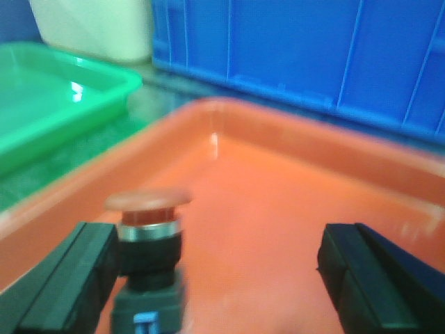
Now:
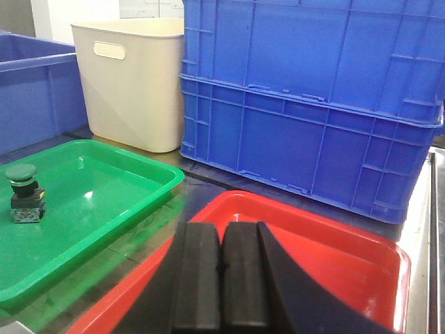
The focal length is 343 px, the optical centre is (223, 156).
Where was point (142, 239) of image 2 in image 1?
[57, 173]
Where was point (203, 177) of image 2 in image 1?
[178, 89]
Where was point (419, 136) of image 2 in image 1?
out of view
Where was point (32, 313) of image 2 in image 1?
out of view
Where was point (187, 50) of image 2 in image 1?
out of view
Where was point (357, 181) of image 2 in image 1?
[419, 79]
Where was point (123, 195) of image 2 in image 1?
[53, 112]
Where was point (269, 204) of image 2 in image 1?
[265, 119]
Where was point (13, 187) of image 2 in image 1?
out of view
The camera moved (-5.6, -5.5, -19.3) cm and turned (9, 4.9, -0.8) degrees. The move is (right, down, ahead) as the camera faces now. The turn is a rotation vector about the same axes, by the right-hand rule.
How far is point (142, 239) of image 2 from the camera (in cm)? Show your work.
Match in image 1: (57, 173)
Lens distortion: small
Without the rotation = (57, 173) rotated by (-9, -4.9, 0.8) degrees = (15, 227)
Disparity in x = 15 − 142 = -127 px
Pixels from centre = 15 − 223 = -208 px
Depth = (focal length × move right − pixels from centre × move ahead) / disparity = (343 × (-5.6) − (-208) × (-19.3)) / (-127) = (-1920.8 − 4014.4) / (-127) = -5935.2 / (-127) = 46.7 cm
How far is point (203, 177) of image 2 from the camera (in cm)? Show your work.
Match in image 1: (178, 89)
Lens distortion: small
Without the rotation = (178, 89) rotated by (-9, -4.9, 0.8) degrees = (149, 142)
Disparity in x = 149 − 203 = -54 px
Pixels from centre = 149 − 223 = -74 px
Depth = (focal length × move right − pixels from centre × move ahead) / disparity = (343 × (-5.6) − (-74) × (-19.3)) / (-54) = (-1920.8 − 1428.2) / (-54) = -3349 / (-54) = 62.0 cm
